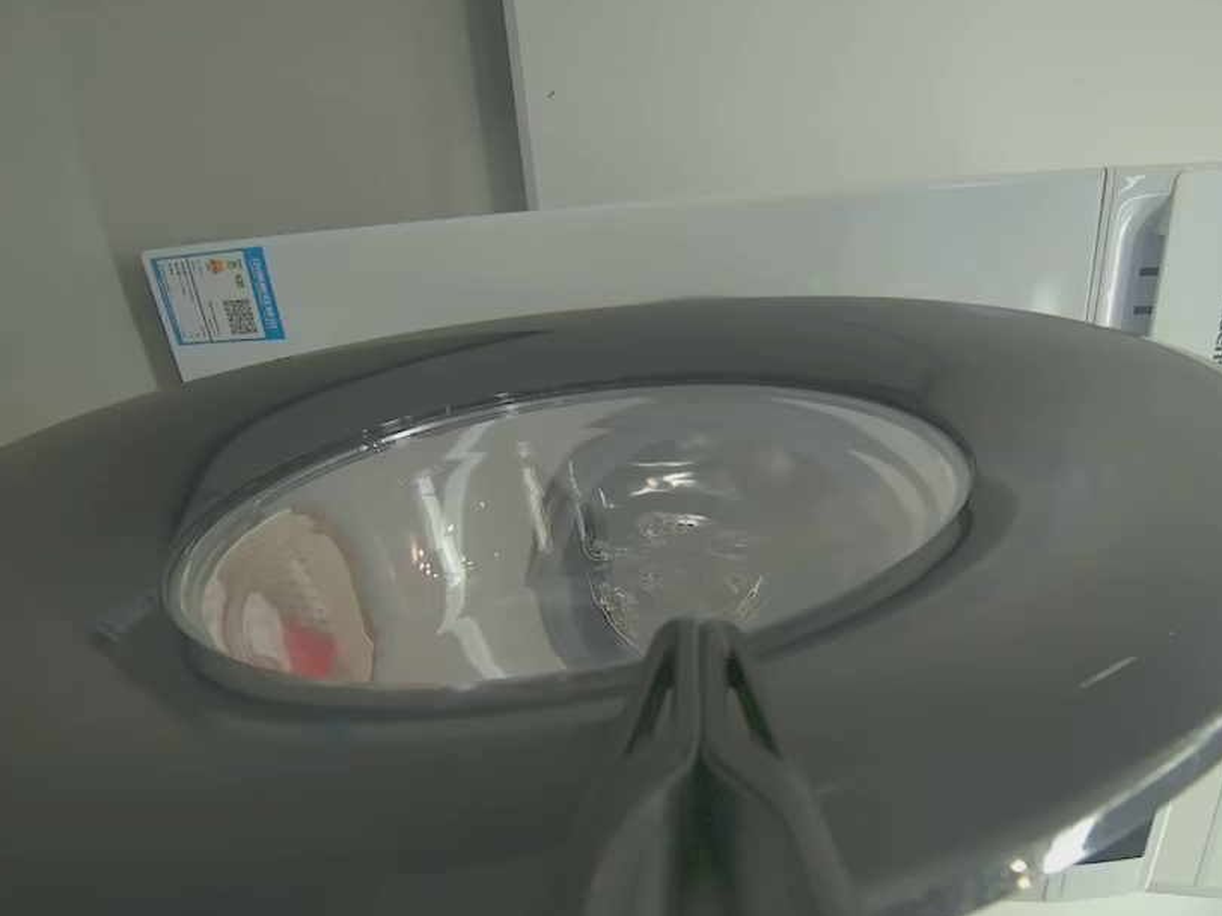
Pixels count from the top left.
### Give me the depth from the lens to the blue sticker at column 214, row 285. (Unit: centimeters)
51

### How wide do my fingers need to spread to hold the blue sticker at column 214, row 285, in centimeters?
6

